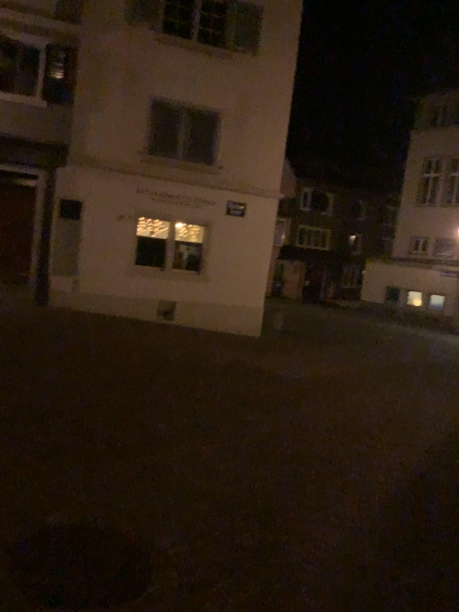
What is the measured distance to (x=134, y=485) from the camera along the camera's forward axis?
360 cm

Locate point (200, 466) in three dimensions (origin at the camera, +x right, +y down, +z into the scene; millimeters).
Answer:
(-227, 1361, 4168)

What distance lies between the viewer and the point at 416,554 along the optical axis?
11.2 feet

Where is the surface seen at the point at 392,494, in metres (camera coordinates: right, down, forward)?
(1.40, 1.67, 4.37)

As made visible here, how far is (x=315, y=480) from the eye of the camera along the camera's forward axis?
4359 mm

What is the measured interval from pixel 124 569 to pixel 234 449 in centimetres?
210

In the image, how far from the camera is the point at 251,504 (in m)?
3.69

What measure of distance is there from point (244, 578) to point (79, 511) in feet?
3.51

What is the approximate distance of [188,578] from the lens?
8.86 feet

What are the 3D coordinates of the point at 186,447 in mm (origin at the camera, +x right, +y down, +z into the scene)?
(-371, 1301, 4500)

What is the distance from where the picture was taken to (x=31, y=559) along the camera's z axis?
8.48ft

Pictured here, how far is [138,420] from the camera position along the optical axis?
488cm

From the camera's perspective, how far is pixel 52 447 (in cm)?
395

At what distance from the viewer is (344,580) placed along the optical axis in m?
2.99
